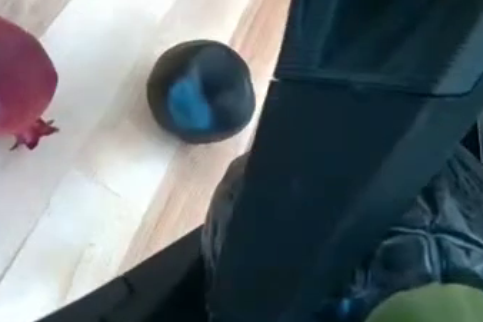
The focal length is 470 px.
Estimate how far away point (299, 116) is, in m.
0.061
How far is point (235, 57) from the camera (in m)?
0.234
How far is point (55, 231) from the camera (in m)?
0.202
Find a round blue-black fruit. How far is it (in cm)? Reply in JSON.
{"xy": [197, 86], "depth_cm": 22.7}
